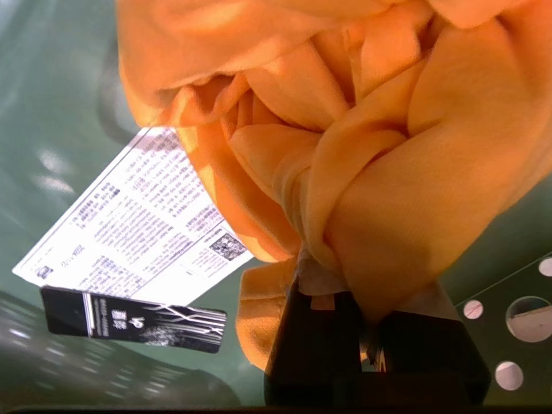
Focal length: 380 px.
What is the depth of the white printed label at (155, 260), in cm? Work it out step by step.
Physical size ≈ 8.2 cm
Edge pixels: (84, 192), (194, 298)
Apparent size = √((194 - 84)² + (298 - 192)²) = 153 px
Distance from the camera = focal length × physical size / apparent size = 380 × 8.2 / 153 = 20.4 cm
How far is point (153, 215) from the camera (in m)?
0.181
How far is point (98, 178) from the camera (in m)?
0.167
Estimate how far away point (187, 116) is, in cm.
13.7
